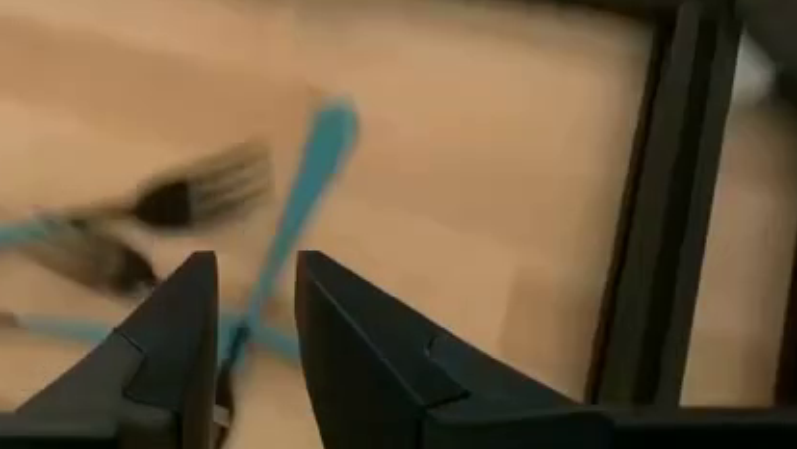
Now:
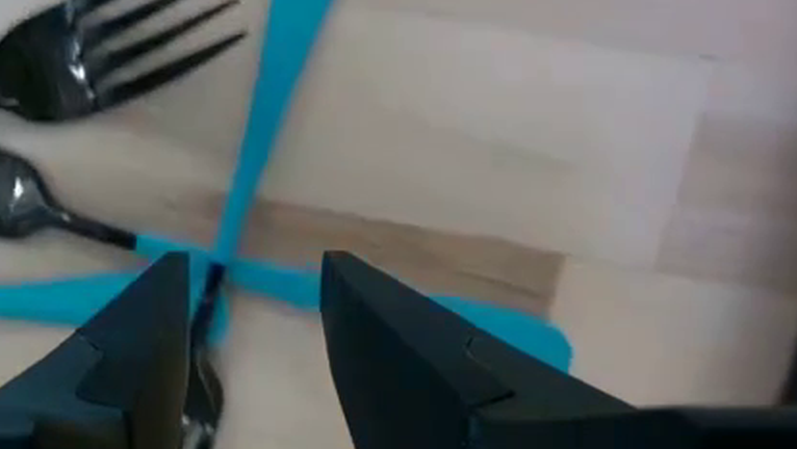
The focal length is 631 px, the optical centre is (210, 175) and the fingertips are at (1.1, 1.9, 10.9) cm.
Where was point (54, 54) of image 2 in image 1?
[172, 192]
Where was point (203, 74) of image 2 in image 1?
[249, 217]
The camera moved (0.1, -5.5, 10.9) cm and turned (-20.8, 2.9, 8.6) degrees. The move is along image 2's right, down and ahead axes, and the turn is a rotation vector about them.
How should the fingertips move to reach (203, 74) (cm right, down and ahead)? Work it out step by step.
Match in image 1: (249, 217)
Lens distortion: small
Corrected for the turn = (249, 217) rotated by (20.8, -2.9, -8.6) degrees = (206, -21)
Shift in y = -21 - 74 = -95 px
Pixels from centre = -21 - 175 = -196 px
Depth = (focal length * move down - pixels from centre * move ahead) / shift = (631 * (-5.5) - (-196) * 10.9) / (-95) = (-3470.5 - (-2136.4)) / (-95) = -1334.1 / (-95) = 14.0 cm
Right of the camera = (x - centre x) * depth / focal length = (203 - 210) * 14.0 / 631 = -0.2 cm
Down from the camera = (y - centre y) * depth / focal length = (74 - 175) * 14.0 / 631 = -2.2 cm
Offset = (right, down, depth) - fingertips = (-0.2, -2.2, 14.0) - (1.1, 1.9, 10.9) = (-1.3, -4.1, 3.1) cm
Between the fingers? no
